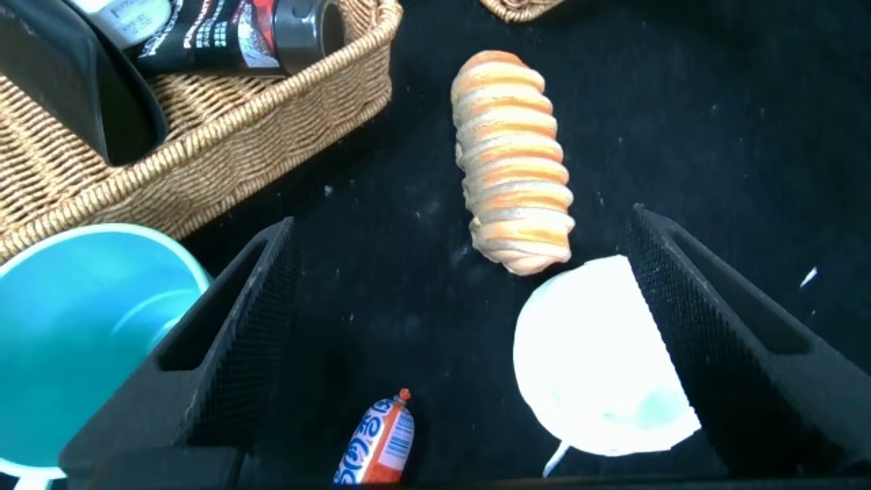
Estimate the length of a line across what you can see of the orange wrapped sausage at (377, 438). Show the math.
Real size ≈ 2.7 cm
Opposite edges: (355, 430), (410, 450)
Apparent size = sqrt((410 - 355)^2 + (450 - 430)^2) = 59 px
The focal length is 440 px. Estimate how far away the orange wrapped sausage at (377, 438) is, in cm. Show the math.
Depth = focal length * real size / apparent size = 440 * 2.7 / 59 = 20.1 cm
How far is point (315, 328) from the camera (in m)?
0.24
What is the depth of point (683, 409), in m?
0.24
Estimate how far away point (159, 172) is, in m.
0.20
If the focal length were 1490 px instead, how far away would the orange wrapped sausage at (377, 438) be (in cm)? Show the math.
Depth = focal length * real size / apparent size = 1490 * 2.7 / 59 = 68.2 cm
